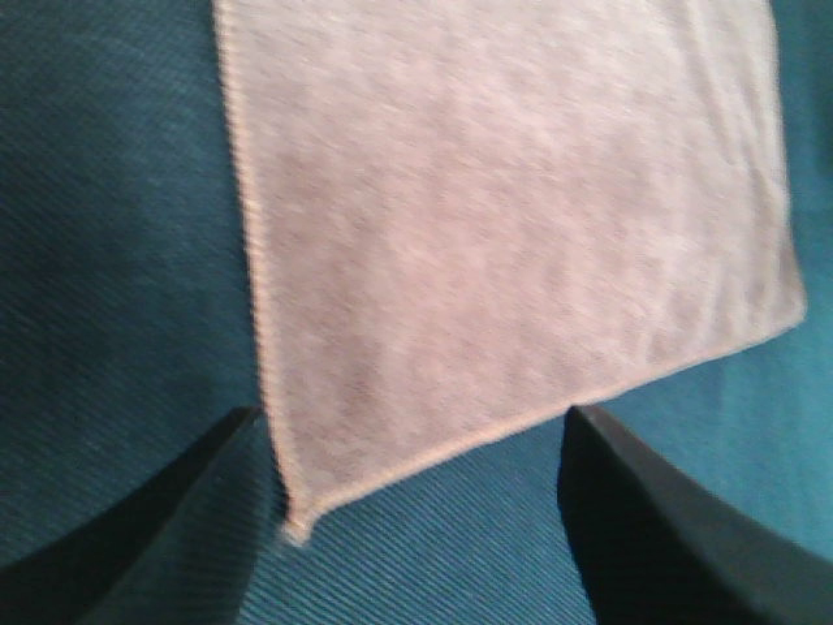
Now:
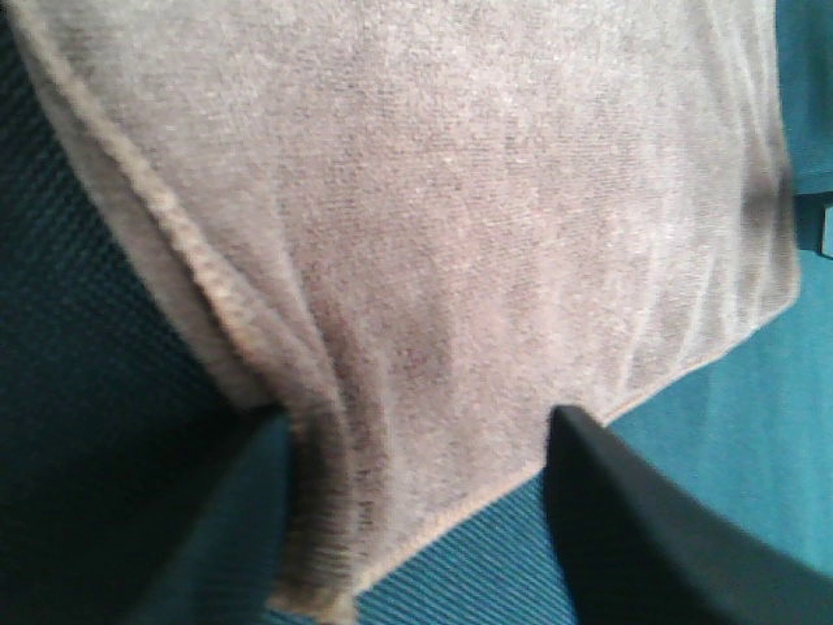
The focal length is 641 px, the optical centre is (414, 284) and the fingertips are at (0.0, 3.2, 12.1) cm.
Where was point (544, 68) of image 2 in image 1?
[572, 115]
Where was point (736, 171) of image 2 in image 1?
[740, 200]
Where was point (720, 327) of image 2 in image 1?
[732, 327]
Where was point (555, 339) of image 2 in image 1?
[583, 312]
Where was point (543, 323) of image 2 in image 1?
[573, 298]
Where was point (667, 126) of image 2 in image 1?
[674, 160]
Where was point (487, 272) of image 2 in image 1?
[529, 254]
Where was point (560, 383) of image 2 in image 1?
[587, 346]
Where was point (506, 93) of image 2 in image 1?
[543, 131]
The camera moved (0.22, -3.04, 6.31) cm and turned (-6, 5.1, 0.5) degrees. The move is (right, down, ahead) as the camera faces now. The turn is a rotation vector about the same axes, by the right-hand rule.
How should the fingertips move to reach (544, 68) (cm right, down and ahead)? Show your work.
In image 1: (572, 115)
Lens distortion: small
Corrected for the turn = (572, 115) rotated by (6, -5.1, -0.5) degrees = (515, 43)
Disparity in x = 515 - 544 = -29 px
Pixels from centre = 515 - 414 = 101 px
Depth = (focal length * move right - pixels from centre * move ahead) / disparity = (641 * 0.22 - 101 * 6.31) / (-29) = (141.02 - 637.31) / (-29) = -496.29 / (-29) = 17.1 cm
Right of the camera = (x - centre x) * depth / focal length = (544 - 414) * 17.1 / 641 = 3.5 cm
Down from the camera = (y - centre y) * depth / focal length = (68 - 284) * 17.1 / 641 = -5.8 cm
From the fingertips = (right, down, depth) - fingertips = (3.5, -5.8, 17.1) - (0.0, 3.2, 12.1) = (3.5, -9.0, 5.0) cm
Is that point where the fingertips would close? no
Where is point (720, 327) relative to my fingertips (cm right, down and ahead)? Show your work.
In image 1: (732, 327)
Lens distortion: small
Corrected for the turn = (732, 327) rotated by (6, -5.1, -0.5) degrees = (663, 257)
Disparity in y = 257 - 327 = -70 px
Pixels from centre = 257 - 284 = -27 px
Depth = (focal length * move down - pixels from centre * move ahead) / disparity = (641 * (-3.04) - (-27) * 6.31) / (-70) = (-1948.64 - (-170.37)) / (-70) = -1778.27 / (-70) = 25.4 cm
Right of the camera = (x - centre x) * depth / focal length = (720 - 414) * 25.4 / 641 = 12.1 cm
Down from the camera = (y - centre y) * depth / focal length = (327 - 284) * 25.4 / 641 = 1.7 cm
From the fingertips = (right, down, depth) - fingertips = (12.1, 1.7, 25.4) - (0.0, 3.2, 12.1) = (12.1, -1.5, 13.3) cm
Is that point where the fingertips would close? no
